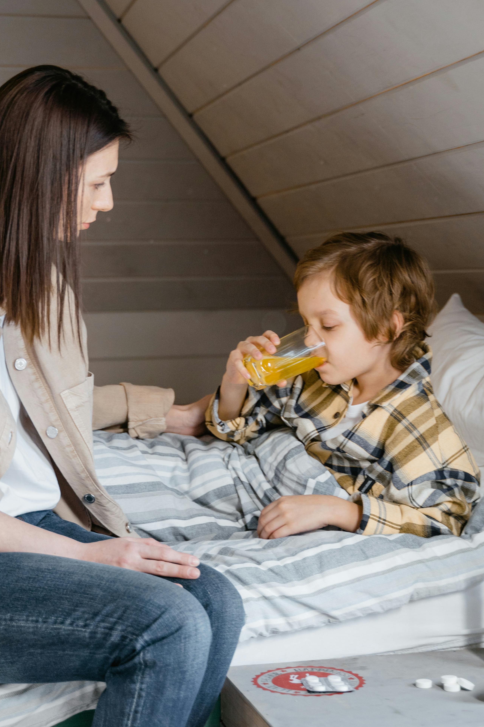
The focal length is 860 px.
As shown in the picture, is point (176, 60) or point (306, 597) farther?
point (176, 60)

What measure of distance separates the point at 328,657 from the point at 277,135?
1.26 metres

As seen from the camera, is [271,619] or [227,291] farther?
[227,291]

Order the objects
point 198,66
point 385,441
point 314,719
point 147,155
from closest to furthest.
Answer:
point 314,719, point 385,441, point 198,66, point 147,155

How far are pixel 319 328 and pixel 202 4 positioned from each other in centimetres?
75

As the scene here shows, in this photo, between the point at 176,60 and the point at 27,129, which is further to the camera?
the point at 176,60

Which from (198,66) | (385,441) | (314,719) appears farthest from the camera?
(198,66)

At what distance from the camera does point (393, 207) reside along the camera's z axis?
2.04 m

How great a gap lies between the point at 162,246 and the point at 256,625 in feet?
5.12

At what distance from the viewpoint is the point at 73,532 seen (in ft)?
4.24

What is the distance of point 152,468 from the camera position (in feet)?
5.32

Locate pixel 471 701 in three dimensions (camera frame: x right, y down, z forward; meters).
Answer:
(0.29, 0.43, 1.12)

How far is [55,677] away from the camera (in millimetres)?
1080

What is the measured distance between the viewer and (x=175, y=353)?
265cm

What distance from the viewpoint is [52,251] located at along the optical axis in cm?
117

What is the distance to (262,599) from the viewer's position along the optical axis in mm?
1242

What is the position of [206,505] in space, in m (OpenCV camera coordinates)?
(-0.07, 0.26, 1.63)

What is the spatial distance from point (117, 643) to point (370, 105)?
43.2 inches

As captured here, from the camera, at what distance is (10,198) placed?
114 cm

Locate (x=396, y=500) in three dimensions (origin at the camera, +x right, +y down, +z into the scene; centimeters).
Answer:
(26, 23, 146)

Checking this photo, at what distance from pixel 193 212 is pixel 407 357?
3.85 feet

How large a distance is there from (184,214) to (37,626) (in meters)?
1.73

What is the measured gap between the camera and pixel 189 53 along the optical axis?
6.68 ft
